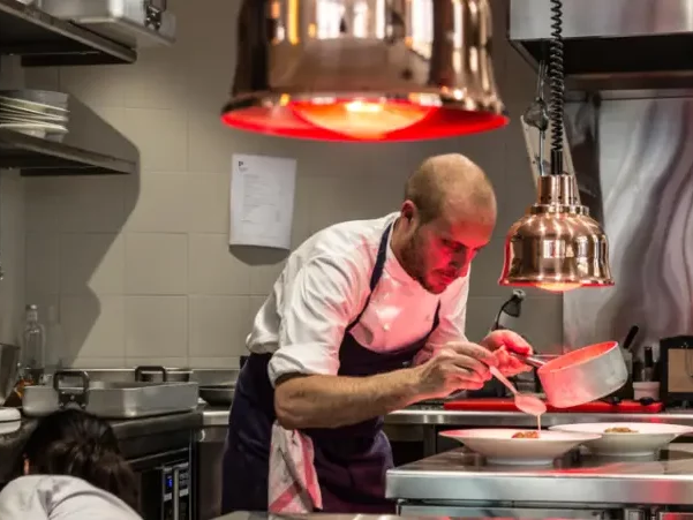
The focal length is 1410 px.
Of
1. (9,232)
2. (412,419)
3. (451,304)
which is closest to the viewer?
(451,304)

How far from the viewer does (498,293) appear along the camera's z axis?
17.2 ft

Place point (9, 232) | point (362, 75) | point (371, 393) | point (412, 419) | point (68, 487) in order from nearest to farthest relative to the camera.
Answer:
point (362, 75), point (68, 487), point (371, 393), point (412, 419), point (9, 232)

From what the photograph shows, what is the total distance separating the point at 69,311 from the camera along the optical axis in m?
5.47

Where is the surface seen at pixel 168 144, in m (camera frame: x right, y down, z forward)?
(-0.68, -0.44, 5.43)

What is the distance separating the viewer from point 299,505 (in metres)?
3.20

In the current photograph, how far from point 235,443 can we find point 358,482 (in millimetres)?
313

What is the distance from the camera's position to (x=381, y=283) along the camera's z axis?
3.21 meters

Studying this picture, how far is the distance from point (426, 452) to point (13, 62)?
212 centimetres

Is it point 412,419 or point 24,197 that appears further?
point 24,197

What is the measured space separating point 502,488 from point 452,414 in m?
1.81

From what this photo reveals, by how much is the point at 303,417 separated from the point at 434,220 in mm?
502

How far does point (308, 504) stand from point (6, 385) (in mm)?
1150

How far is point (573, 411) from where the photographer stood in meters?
4.56

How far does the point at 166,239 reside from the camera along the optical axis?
5.44 m

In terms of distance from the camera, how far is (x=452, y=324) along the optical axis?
3460mm

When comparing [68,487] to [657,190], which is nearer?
[68,487]

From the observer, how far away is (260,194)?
5356 millimetres

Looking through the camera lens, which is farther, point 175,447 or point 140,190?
point 140,190

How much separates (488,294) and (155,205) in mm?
1329

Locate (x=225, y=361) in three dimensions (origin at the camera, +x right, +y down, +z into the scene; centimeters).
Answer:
(-46, 39, 541)

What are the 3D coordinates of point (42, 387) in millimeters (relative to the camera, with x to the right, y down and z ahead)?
(-905, 381, 4200)

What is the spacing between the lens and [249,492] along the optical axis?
10.9 ft
